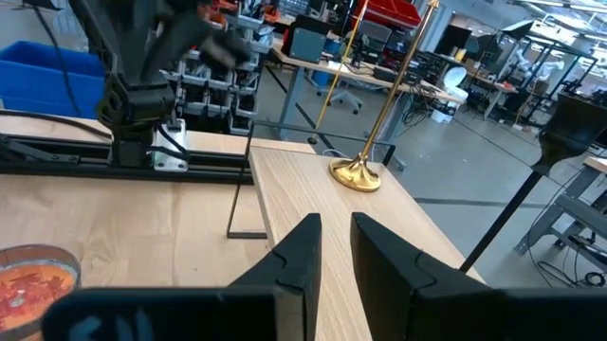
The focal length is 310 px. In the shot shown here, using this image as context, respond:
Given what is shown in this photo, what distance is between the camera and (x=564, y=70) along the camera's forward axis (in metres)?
4.76

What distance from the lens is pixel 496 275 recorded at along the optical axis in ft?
6.56

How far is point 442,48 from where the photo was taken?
4648mm

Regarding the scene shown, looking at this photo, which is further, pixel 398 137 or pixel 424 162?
pixel 398 137

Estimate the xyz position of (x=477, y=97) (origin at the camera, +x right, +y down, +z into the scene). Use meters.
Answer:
(3.142, -1.350, 5.499)

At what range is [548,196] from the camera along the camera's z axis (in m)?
3.36

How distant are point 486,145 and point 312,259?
523.6 centimetres

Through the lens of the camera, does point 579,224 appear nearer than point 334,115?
Yes

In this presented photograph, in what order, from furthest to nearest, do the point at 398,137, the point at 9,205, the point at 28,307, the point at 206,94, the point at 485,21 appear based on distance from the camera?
1. the point at 485,21
2. the point at 398,137
3. the point at 206,94
4. the point at 9,205
5. the point at 28,307

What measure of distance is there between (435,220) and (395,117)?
104.4 centimetres

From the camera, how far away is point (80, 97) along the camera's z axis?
5.432 feet

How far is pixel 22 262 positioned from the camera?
241mm

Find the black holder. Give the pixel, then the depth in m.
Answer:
[560,142], 0.168 m

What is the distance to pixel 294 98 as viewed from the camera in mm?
2530

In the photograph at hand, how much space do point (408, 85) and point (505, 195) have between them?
1695mm

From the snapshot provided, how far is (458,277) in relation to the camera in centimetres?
6.1

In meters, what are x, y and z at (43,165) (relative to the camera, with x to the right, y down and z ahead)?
(-0.359, -0.008, 0.414)

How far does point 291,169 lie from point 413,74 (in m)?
2.57
